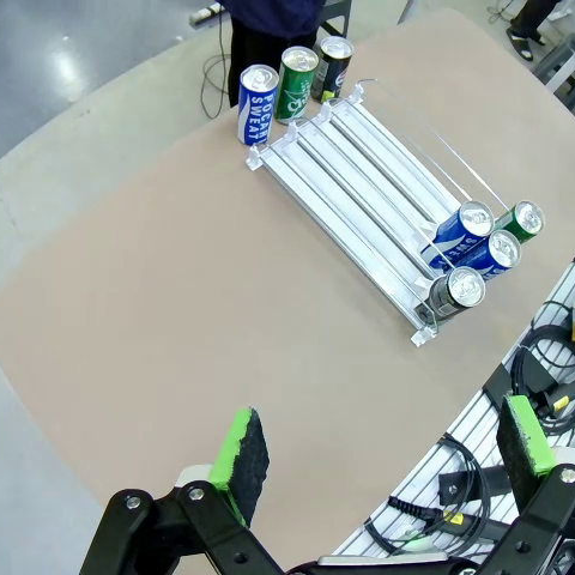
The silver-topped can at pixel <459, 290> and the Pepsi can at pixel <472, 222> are 9.0 centimeters apart.
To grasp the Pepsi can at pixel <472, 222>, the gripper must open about 4.8 centimeters.
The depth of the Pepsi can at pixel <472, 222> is 53.3 centimeters.
